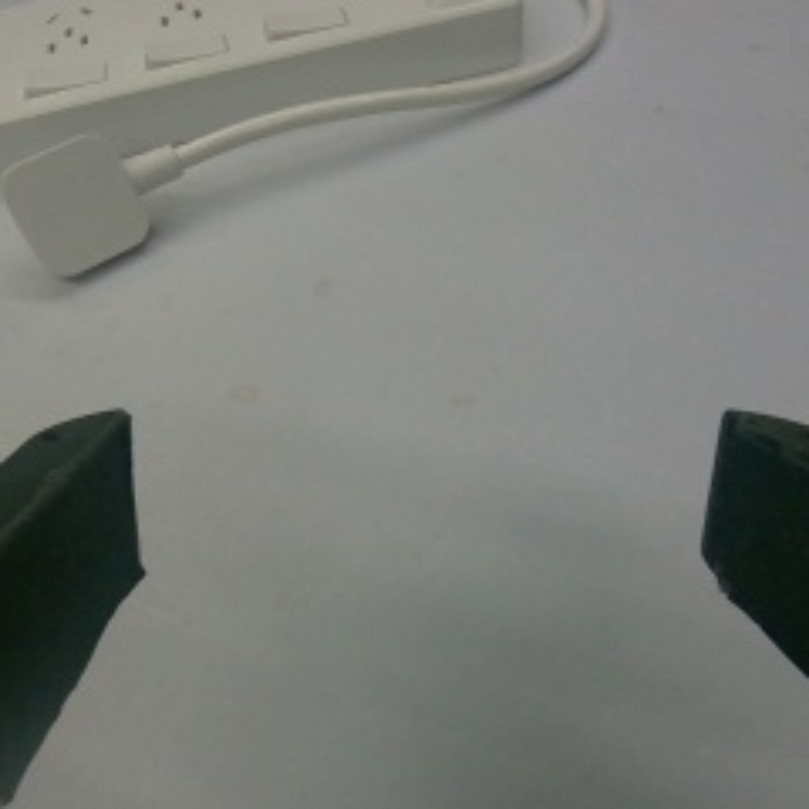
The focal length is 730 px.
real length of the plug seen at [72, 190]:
0.052 metres
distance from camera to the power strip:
0.258 metres
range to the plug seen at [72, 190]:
0.219 metres
